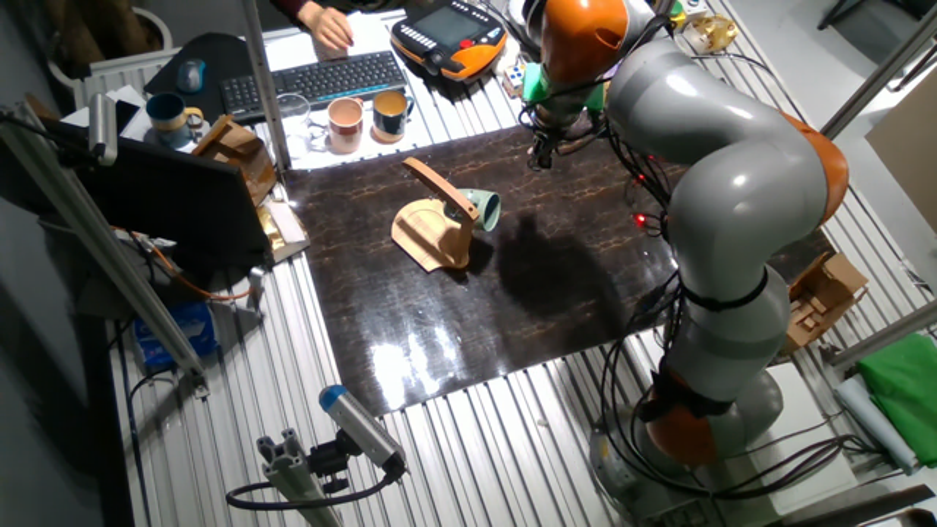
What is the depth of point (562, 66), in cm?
101.8
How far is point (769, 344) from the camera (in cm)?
85.6
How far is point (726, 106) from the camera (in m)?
0.820
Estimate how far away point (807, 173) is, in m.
0.732
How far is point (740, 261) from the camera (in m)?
0.755
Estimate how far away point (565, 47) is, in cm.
97.8
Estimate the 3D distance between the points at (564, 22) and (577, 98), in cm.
16.1
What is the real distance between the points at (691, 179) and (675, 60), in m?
0.192
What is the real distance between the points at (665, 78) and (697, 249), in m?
0.235
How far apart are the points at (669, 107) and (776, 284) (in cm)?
25.8
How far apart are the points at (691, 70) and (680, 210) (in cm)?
20.5
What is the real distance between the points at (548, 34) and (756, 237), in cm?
45.8
